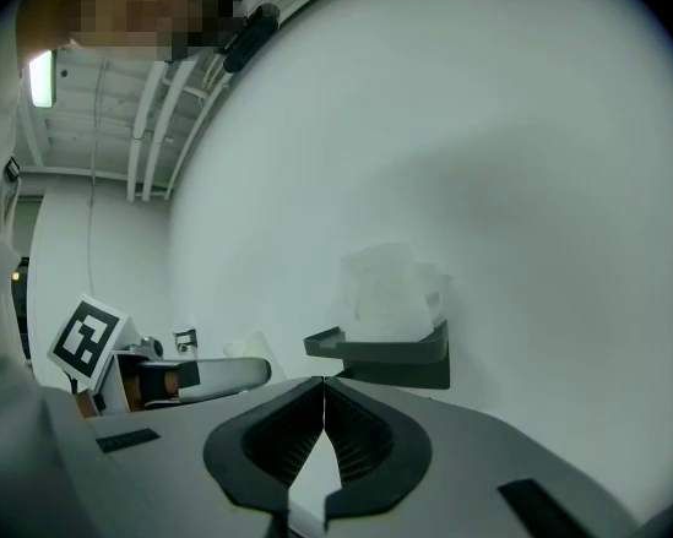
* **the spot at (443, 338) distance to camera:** 15 cm.
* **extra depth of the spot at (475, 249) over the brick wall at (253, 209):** No brick wall visible.
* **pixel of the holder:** (386, 354)
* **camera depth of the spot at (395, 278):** 18 cm.
